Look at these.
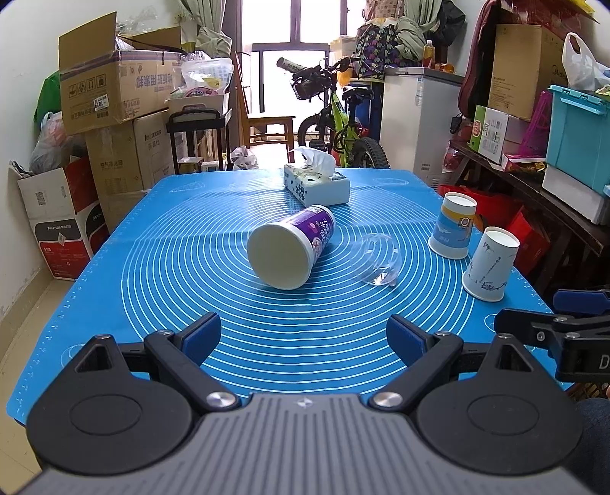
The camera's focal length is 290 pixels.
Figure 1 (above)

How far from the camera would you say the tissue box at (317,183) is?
The tissue box at (317,183) sits about 49.4 cm away.

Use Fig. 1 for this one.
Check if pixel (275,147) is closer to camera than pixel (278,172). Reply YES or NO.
NO

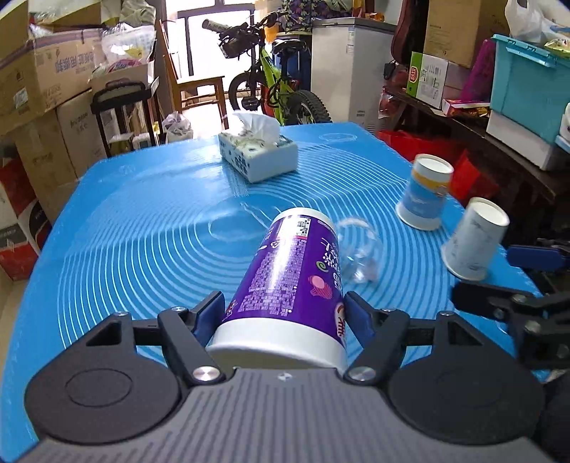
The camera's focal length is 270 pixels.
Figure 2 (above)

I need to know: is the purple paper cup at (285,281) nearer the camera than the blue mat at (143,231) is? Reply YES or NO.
YES

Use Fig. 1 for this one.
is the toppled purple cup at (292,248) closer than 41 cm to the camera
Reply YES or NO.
YES

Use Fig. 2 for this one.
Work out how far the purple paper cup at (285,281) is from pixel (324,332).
Just about 3.0 cm.

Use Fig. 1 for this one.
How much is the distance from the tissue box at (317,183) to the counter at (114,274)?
Looks like 36.4 cm.

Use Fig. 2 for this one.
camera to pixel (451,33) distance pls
Somewhere near 66.3 cm.

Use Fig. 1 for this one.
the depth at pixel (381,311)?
Roughly 30.2 cm.

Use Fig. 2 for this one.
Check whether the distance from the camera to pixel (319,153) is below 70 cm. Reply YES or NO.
YES

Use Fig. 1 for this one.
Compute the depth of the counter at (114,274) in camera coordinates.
Close to 34.0 cm.

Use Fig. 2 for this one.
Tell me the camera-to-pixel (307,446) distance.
Depth: 3.8 cm.

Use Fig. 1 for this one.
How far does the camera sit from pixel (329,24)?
That's 240.4 cm.

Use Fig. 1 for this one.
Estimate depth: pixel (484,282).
Roughly 30.3 cm from the viewpoint.

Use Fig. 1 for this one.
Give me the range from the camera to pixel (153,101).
Pixel (153,101) sits about 77.7 cm away.

